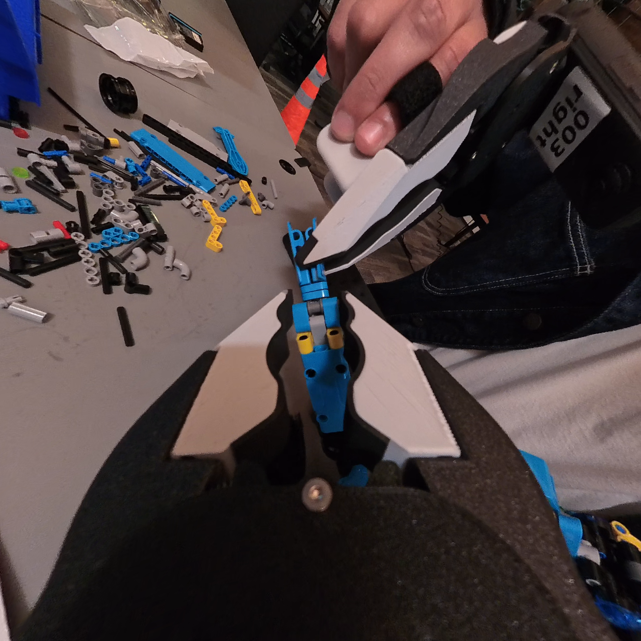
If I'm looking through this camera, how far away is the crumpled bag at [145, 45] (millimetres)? 354 millimetres
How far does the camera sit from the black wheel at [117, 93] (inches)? 10.9 inches
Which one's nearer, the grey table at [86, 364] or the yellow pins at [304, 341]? the yellow pins
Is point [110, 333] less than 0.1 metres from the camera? no
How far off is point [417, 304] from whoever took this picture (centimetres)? 37.5 centimetres
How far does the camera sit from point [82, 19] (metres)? 0.332 metres
